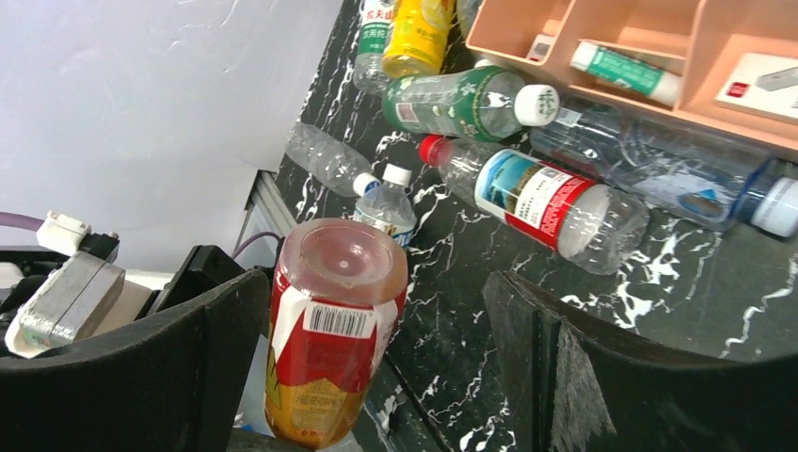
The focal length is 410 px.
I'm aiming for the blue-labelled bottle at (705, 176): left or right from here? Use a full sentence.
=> For alignment with the blue-labelled bottle at (705, 176), the direction of travel is right.
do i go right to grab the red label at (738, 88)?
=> yes
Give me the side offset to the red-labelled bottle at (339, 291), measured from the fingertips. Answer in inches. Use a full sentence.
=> Relative to the jaws, the side-to-side position of the red-labelled bottle at (339, 291) is 0.8 inches to the left.
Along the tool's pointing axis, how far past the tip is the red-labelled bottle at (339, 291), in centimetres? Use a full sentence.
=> The approach depth from the fingertips to the red-labelled bottle at (339, 291) is about 1.9 centimetres.
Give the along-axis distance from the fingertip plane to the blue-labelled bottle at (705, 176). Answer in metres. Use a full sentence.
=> Along where the gripper points, the separation between its tips and the blue-labelled bottle at (705, 176) is 0.100 metres.
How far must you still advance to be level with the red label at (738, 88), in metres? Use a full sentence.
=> Measured along the approach axis, the fingertips are short of the red label at (738, 88) by 0.137 metres.
